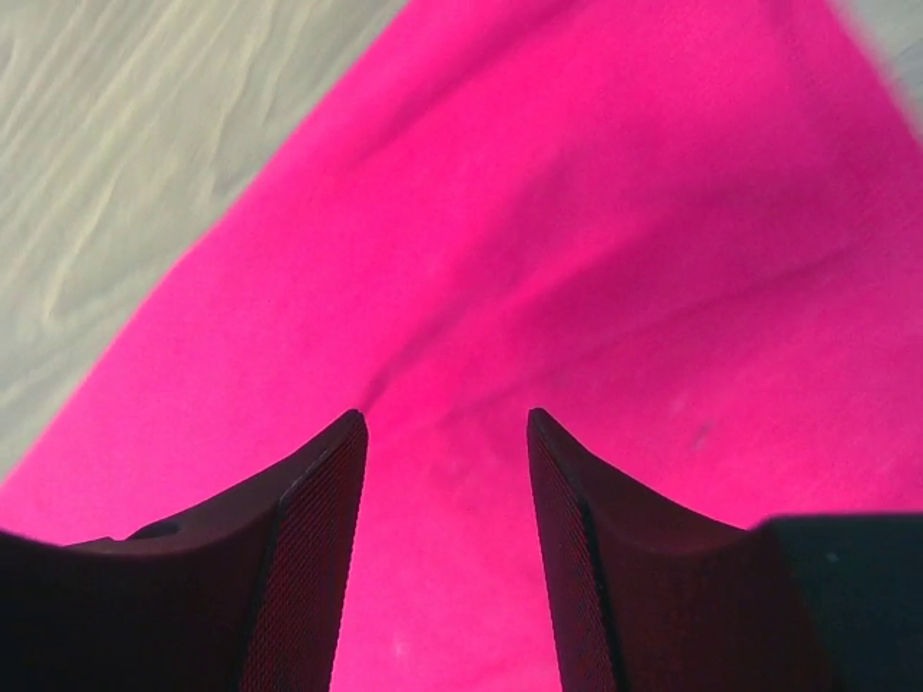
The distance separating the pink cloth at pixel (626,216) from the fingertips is 87 millimetres.
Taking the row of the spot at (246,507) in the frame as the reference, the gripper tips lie above it.
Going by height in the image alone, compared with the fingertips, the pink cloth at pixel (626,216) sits higher.
